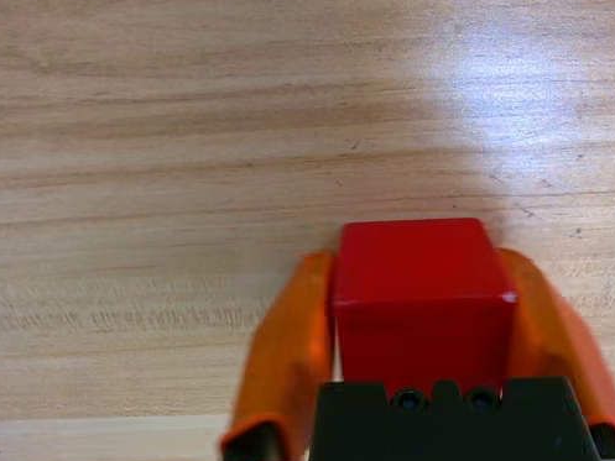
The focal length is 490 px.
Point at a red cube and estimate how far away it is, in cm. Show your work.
Location: (423, 289)
Edge pixels: (333, 311), (513, 304)
Size in pixels = sqrt((513 - 333)**2 + (311 - 304)**2) = 180 px
Actual size ~ 4.0 cm
Distance = focal length * actual size / size in pixels = 490 * 4.0 / 180 = 10.9 cm
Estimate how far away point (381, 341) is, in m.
0.113
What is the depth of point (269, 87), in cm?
12.4
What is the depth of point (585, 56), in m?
0.121
